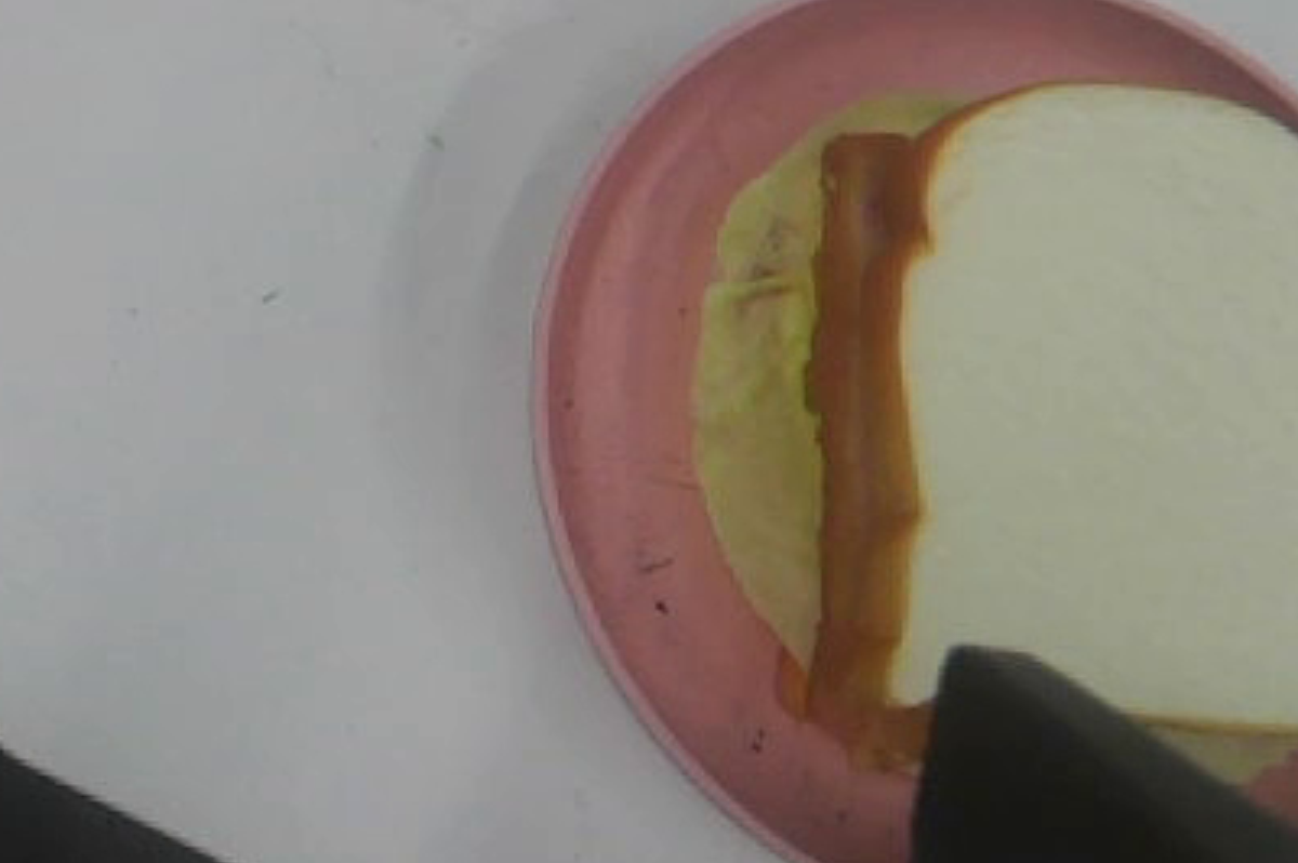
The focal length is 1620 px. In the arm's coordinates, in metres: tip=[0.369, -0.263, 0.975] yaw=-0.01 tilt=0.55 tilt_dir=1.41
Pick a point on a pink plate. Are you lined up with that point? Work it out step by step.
Pink plate: pixel (689, 653)
Going straight down, the gripper lands at: (291, 688)
Error right in the picture ≈ 0.086 m
Error up in the picture ≈ 0.008 m
Picture right, in the arm's axes = (cos(yaw), sin(yaw)) = (cos(-0.01), sin(-0.01)) = (1.000, -0.010)
Picture up, in the arm's axes = (-sin(yaw), cos(yaw)) = (0.010, 1.000)
Move = error right × picture right + error up × picture up = 0.086 × (1.000, -0.010) + 0.008 × (0.010, 1.000) = (0.086, 0.007) m
Target = tip + move = (0.369, -0.263) + (0.086, 0.007) = (0.455, -0.256) m
Length of the move = √(0.086² + 0.007²) = 0.086 m
Lined up (within 0.02 m)? 0.086 ≥ 0.02, so no
